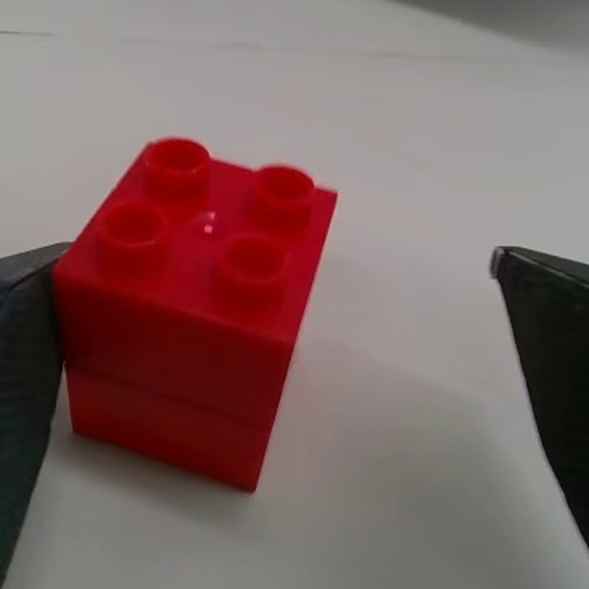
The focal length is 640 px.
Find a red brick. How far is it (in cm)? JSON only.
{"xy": [197, 309], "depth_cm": 7.6}
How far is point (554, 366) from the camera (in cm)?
8.1
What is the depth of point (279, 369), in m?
0.078
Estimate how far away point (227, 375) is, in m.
0.081
